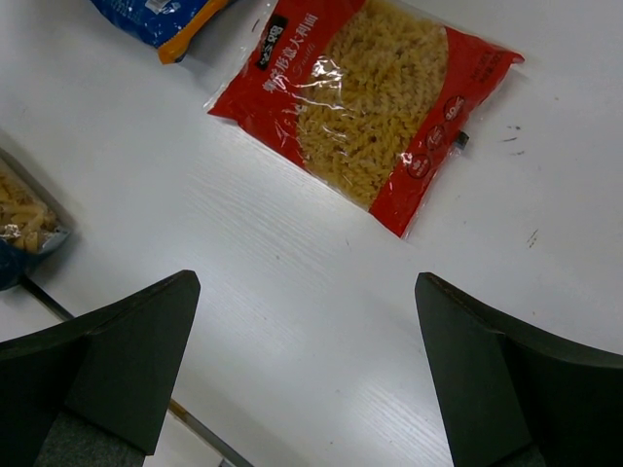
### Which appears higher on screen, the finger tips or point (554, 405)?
the finger tips

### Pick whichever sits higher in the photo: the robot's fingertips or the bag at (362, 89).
the bag at (362, 89)

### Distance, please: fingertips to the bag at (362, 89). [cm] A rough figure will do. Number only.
22

